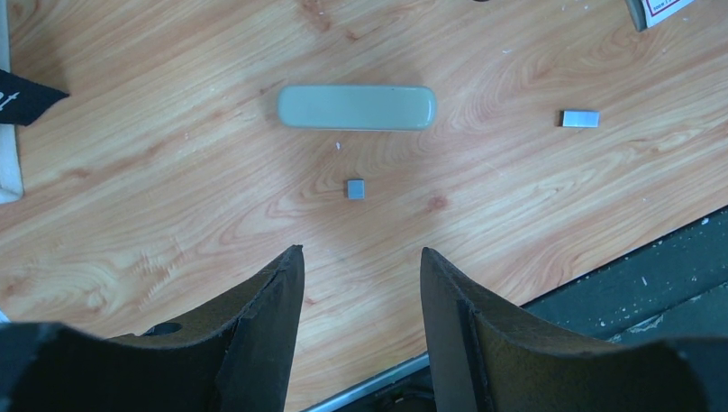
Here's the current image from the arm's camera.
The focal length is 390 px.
> Given the spot at pixel 145,144 and the spot at pixel 275,345, return the one closer to the camera. Use a full sentence.
The spot at pixel 145,144 and the spot at pixel 275,345 differ in depth, and the closer of them is the spot at pixel 275,345.
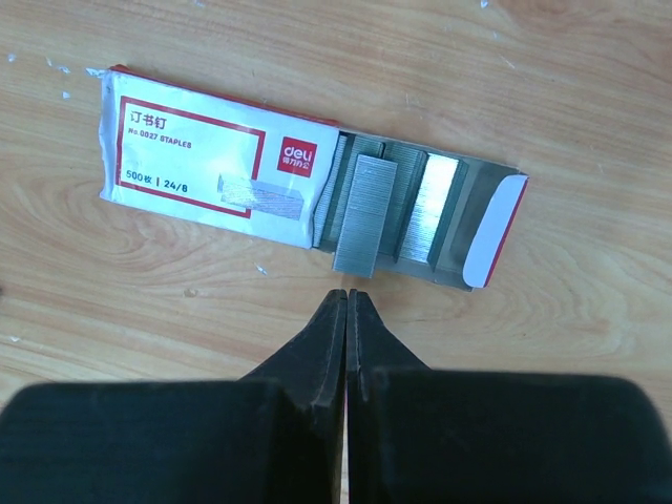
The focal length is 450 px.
> Given the spot at pixel 608,71 and the spot at pixel 567,258, return the one closer to the camera. Use a full sentence.
The spot at pixel 608,71 and the spot at pixel 567,258 differ in depth, and the closer of them is the spot at pixel 608,71.
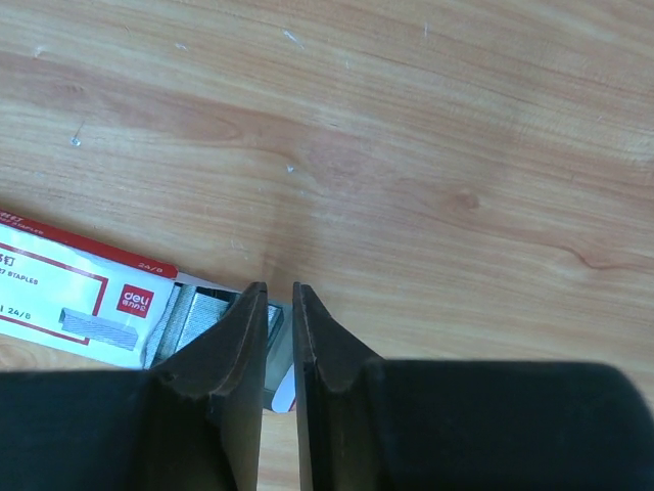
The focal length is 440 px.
> Given the spot at pixel 44,277 and the spot at pixel 594,137, return the one closer to the camera. Use a full sentence.
The spot at pixel 44,277 and the spot at pixel 594,137 differ in depth, and the closer of them is the spot at pixel 44,277.
